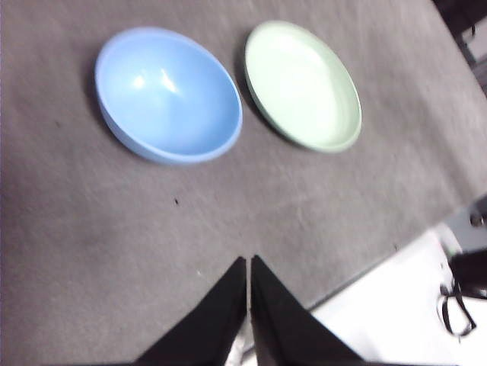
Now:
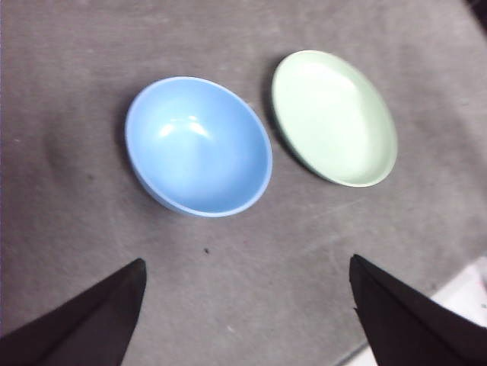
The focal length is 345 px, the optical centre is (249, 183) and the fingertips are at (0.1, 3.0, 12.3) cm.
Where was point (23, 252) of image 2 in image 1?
out of view
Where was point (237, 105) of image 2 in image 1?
[208, 61]
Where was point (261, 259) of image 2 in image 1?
[231, 212]
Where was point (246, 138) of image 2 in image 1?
[217, 93]
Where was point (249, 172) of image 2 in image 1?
[220, 123]
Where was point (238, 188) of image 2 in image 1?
[209, 140]
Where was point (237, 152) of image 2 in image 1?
[208, 106]
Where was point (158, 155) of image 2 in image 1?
[129, 102]
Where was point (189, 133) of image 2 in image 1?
[161, 88]
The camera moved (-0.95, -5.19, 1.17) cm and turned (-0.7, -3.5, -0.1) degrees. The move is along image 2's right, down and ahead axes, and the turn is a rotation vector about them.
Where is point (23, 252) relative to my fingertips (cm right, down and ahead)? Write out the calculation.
Match in image 1: out of view, so can't triangulate
Depth by eye ≈ 26.5 cm
Right of the camera ≈ -17.2 cm
Down from the camera ≈ 5.2 cm
From the fingertips = (right, down, depth) − fingertips = (-17.2, 5.2, 26.5) − (0.1, 3.0, 12.3) = (-17.3, 2.2, 14.2) cm
Would closing now pinch that exact spot? no
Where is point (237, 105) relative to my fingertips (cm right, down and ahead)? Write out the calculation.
Match in image 1: (208, 61)
Lens distortion: small
Corrected for the turn = (208, 61) rotated by (0.7, 3.5, 0.1) degrees = (229, 57)
Shift in y = 57 − 105 = -48 px
Pixels from centre = 57 − 183 = -126 px
Depth = (focal length × move down − pixels from centre × move ahead) ÷ shift = (345 × (-5.19) − (-126) × 1.17) ÷ (-48) = (-1790.55 − (-147.42)) ÷ (-48) = -1643.13 ÷ (-48) = 34.2 cm
Right of the camera = (x − centre x) × depth ÷ focal length = (237 − 249) × 34.2 ÷ 345 = -1.2 cm
Down from the camera = (y − centre y) × depth ÷ focal length = (105 − 183) × 34.2 ÷ 345 = -7.7 cm
From the fingertips = (right, down, depth) − fingertips = (-1.2, -7.7, 34.2) − (0.1, 3.0, 12.3) = (-1.3, -10.7, 21.9) cm
Would closing now pinch that exact spot? no
